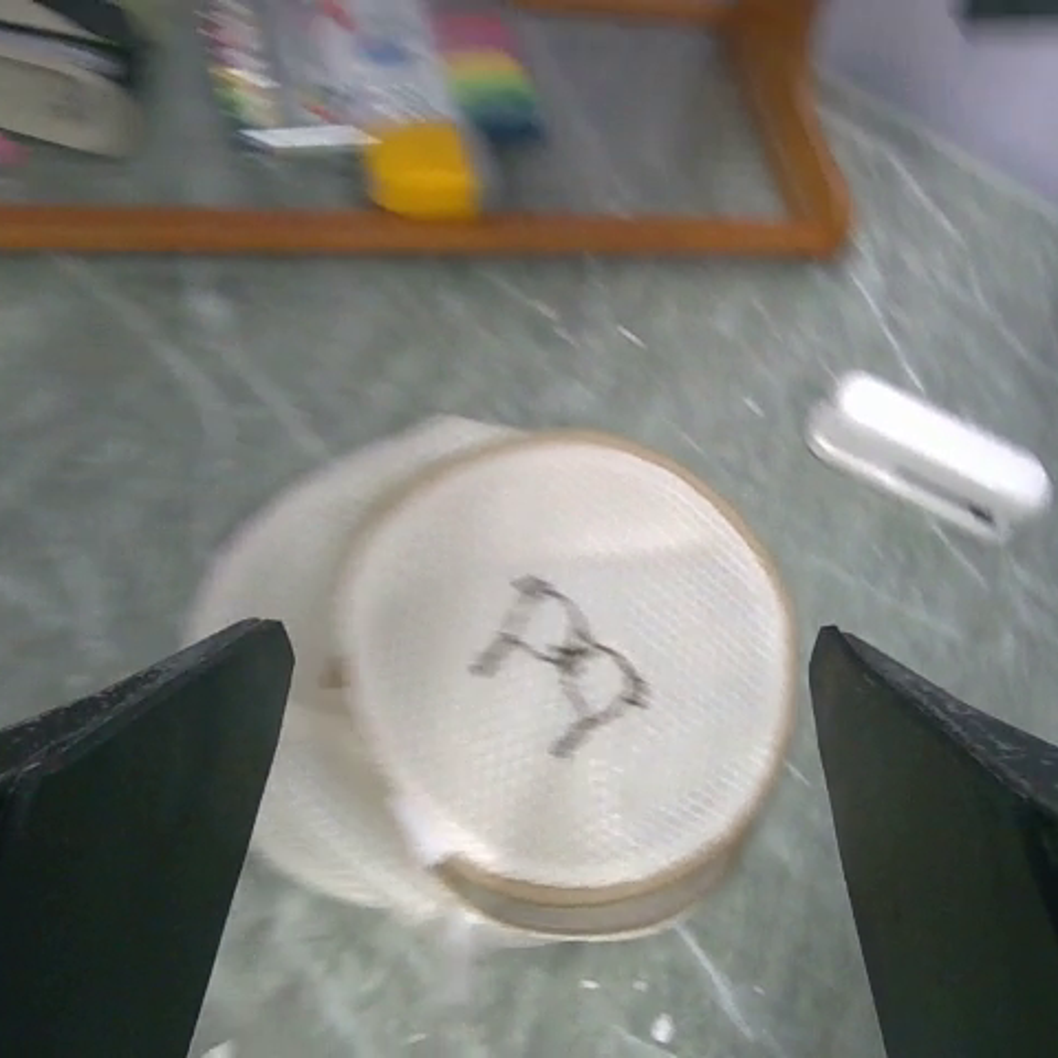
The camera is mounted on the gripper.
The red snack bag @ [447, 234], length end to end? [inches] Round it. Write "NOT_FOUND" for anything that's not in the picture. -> NOT_FOUND
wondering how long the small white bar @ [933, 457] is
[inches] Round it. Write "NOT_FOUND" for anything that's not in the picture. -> Looks like 4 inches.
